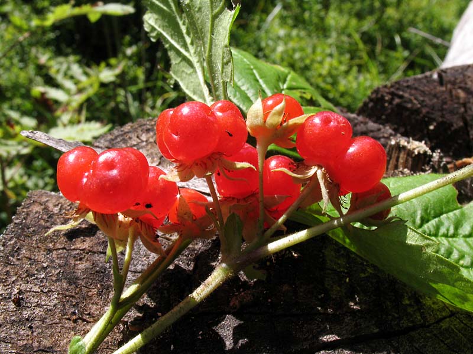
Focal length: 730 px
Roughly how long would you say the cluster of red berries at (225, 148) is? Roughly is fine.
Somewhere around 4 cm.
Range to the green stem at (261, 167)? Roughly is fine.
Looks like 10 cm.
